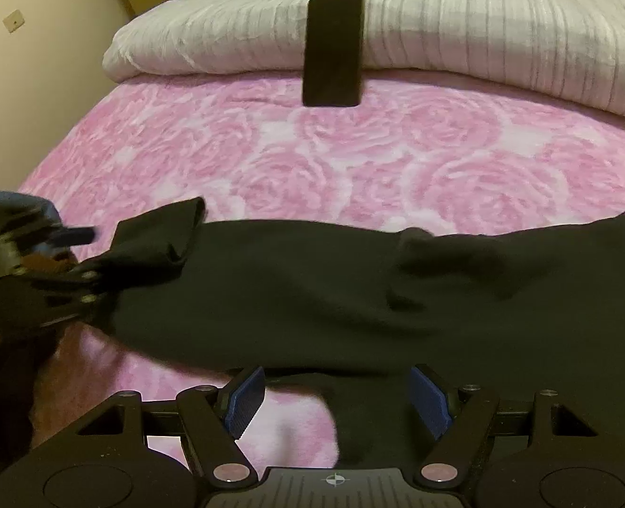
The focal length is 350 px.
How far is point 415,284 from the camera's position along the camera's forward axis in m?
0.205

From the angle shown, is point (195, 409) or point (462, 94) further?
point (462, 94)

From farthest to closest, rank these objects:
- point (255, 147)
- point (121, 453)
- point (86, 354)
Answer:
point (255, 147)
point (86, 354)
point (121, 453)

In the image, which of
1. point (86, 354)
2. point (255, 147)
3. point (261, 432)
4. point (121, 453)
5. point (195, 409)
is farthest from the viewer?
point (255, 147)

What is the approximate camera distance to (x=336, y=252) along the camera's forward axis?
0.234 meters

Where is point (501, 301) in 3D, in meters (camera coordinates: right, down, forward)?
(0.112, 0.027, 0.186)

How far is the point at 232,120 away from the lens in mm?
390

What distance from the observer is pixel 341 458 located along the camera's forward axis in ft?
0.522

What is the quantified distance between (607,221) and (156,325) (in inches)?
13.52

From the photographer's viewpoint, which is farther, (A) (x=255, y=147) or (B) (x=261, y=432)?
(A) (x=255, y=147)

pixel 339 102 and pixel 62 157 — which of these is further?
pixel 62 157

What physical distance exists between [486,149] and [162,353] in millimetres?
300

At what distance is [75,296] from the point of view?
205mm

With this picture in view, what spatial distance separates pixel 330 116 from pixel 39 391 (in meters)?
0.397

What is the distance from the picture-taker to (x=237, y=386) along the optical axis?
0.323ft

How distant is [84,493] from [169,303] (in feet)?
0.705

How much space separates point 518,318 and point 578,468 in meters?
0.149

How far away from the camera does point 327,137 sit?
1.042 ft

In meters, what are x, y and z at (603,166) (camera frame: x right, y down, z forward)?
(0.253, -0.084, 0.223)

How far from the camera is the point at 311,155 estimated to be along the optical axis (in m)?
0.309

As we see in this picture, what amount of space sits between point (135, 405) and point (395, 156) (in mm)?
263

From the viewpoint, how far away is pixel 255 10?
407 millimetres

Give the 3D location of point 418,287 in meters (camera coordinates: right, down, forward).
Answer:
(0.063, 0.019, 0.203)
